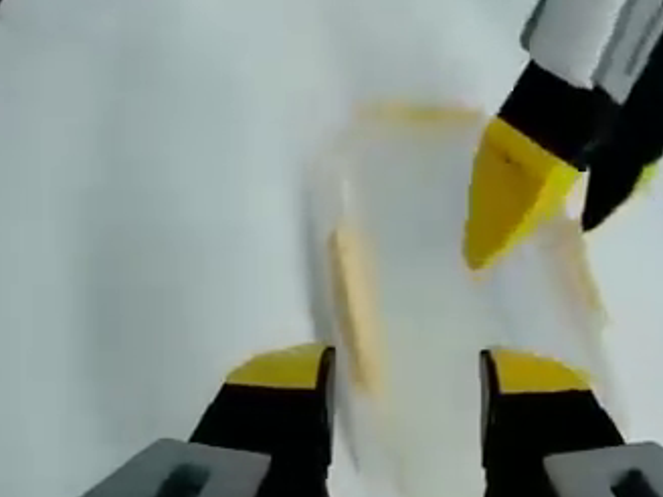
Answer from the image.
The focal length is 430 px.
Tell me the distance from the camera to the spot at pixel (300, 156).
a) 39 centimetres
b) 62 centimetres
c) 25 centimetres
c
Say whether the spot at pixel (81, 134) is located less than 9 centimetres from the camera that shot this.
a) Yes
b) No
b
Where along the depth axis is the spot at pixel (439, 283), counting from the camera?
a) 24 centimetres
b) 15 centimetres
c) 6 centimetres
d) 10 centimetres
a
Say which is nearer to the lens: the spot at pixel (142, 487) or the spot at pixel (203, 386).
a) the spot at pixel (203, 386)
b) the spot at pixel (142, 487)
b
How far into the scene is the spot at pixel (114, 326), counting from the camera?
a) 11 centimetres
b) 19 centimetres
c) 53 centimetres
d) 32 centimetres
b
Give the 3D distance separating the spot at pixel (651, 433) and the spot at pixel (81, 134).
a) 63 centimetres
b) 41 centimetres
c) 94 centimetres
b
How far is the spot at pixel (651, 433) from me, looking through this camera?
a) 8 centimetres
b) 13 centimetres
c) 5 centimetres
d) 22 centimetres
d
